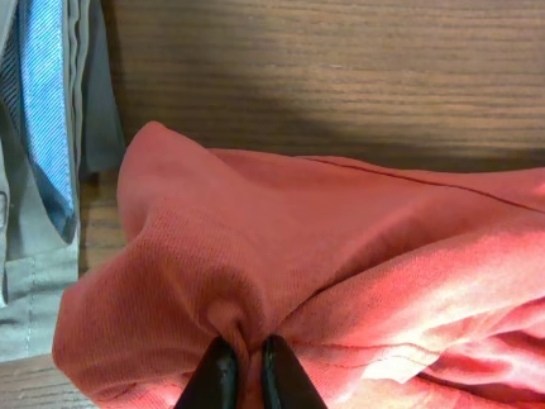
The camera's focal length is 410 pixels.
Q: Compare the depth of pixel <531, 84> and pixel <426, 223>; which is closer to the camera?
A: Pixel <426, 223>
Q: Please tell me the depth of pixel <331, 270> as seen from the camera.
A: 16.7 centimetres
Q: the depth at pixel <328, 147>?
A: 21.7 centimetres
Q: Which is nearer in depth, pixel <411, 25> or pixel <521, 294>?
A: Pixel <521, 294>
Q: From the camera, how far is pixel <401, 284>?
A: 17.1 centimetres
